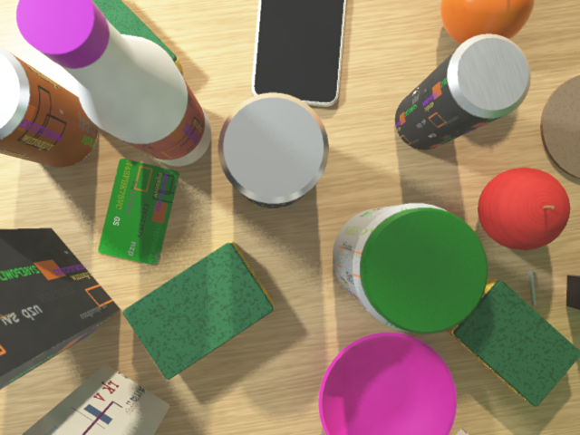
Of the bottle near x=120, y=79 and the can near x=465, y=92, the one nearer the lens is the bottle.
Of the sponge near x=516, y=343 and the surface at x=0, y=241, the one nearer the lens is the surface at x=0, y=241.
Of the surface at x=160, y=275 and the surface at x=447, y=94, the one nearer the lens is the surface at x=447, y=94.
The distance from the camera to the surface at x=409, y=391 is 41.1 centimeters.
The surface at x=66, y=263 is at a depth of 38.0 centimeters.
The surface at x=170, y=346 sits 37.6 centimeters from the camera.
